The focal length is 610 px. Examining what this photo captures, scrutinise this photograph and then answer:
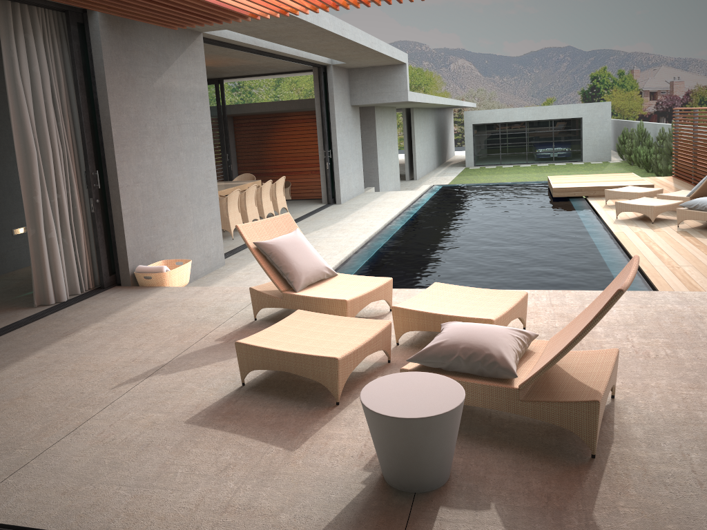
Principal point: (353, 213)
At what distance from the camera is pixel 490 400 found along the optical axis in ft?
10.0

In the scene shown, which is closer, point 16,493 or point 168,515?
point 168,515

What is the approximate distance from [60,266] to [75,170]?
3.35 ft

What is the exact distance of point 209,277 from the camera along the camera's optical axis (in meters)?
8.13

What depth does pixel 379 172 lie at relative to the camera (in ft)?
61.1

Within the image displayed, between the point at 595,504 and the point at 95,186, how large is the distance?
5.65 meters

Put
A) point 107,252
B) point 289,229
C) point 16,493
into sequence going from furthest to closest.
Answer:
point 107,252 > point 289,229 > point 16,493

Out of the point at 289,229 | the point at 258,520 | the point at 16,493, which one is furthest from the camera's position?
the point at 289,229

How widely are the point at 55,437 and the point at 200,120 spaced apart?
548 centimetres

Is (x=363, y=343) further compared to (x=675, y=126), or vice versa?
(x=675, y=126)

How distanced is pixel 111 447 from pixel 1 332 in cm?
268

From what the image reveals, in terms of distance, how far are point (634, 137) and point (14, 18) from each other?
77.3 ft

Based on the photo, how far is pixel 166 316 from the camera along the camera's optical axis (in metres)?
5.51

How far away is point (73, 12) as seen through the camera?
623 centimetres

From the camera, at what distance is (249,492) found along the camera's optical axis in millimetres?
2760

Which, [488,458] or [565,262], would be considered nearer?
[488,458]

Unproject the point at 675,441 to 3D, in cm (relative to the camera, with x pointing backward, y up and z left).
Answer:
(-295, -110, -156)

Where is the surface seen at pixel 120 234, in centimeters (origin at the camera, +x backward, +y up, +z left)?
(-663, -22, 253)

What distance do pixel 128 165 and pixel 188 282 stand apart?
186 cm

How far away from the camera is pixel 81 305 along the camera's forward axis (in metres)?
6.07

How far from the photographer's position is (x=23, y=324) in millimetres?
5491

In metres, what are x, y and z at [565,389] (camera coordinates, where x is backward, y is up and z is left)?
(-3.03, -0.87, -1.05)

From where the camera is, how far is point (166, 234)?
7.40 metres
